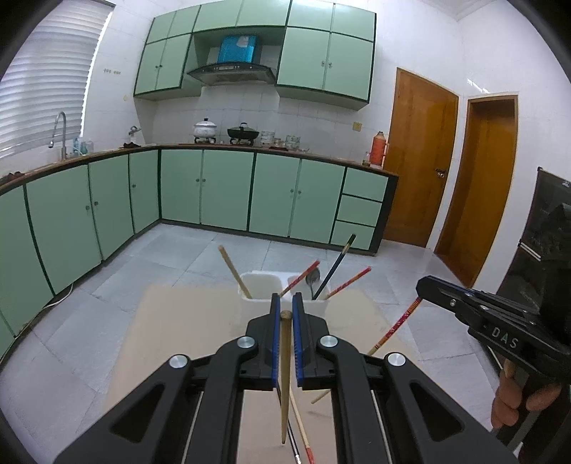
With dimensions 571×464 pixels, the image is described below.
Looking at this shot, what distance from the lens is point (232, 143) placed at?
187.7 centimetres

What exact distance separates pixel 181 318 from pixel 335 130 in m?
2.172

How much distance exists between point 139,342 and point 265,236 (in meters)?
1.663

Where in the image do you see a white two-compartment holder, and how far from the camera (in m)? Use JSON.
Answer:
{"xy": [261, 286], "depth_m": 0.380}

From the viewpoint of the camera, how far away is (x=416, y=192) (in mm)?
2139

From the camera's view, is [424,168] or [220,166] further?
[424,168]

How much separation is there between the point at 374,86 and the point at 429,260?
199.1cm

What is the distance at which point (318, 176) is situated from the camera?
1.678 m

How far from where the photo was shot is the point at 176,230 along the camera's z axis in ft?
6.223

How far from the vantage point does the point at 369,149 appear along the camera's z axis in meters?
2.012

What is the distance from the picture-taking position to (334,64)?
1.331m

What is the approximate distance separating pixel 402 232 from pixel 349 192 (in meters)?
1.132

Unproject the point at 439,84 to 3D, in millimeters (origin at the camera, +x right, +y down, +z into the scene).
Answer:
(1779, -1827, 1533)

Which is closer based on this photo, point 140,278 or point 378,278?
point 140,278

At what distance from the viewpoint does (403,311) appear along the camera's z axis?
127.0 centimetres

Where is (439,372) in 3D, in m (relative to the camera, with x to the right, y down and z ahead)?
(0.837, 0.702, 0.806)

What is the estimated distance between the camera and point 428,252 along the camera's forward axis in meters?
2.299

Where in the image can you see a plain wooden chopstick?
[284, 375]

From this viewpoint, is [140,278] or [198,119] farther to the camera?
[198,119]
